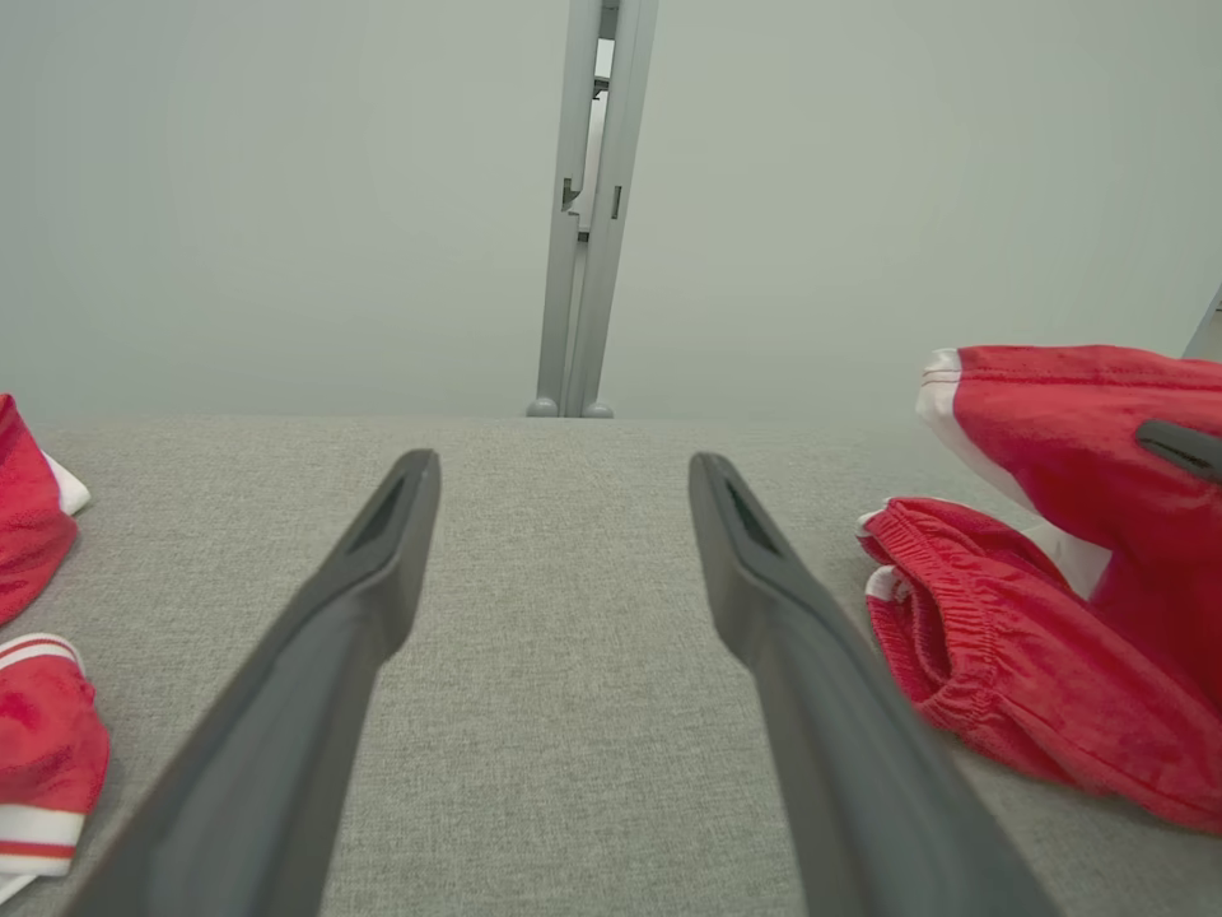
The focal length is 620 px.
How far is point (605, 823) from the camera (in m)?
0.199
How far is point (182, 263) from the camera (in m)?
0.645
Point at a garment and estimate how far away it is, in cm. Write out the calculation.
Location: (1066, 662)
Opposite edges: (1076, 788), (1184, 359)
Size in the image = √((1184 - 1076)² + (788 - 359)²) = 442 px
Physical size ≈ 16.7 cm
Depth = focal length × physical size / size in the image = 620 × 16.7 / 442 = 23.4 cm
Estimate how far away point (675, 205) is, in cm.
68.9
